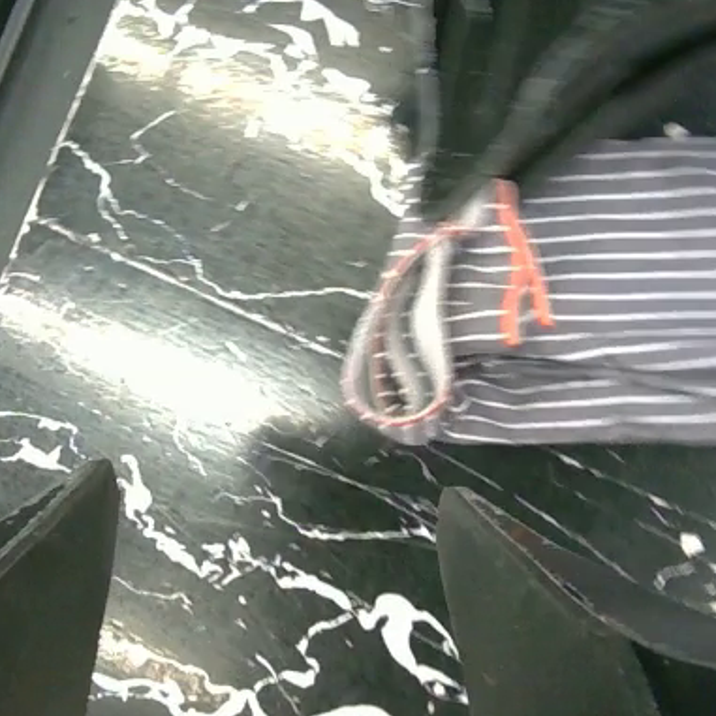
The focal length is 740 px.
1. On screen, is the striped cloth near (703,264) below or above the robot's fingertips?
above
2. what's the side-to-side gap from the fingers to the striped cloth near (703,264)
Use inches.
right by 5.6 inches
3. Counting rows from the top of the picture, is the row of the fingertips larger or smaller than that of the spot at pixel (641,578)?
smaller
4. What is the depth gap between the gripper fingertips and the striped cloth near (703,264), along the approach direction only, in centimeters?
10.9 centimeters
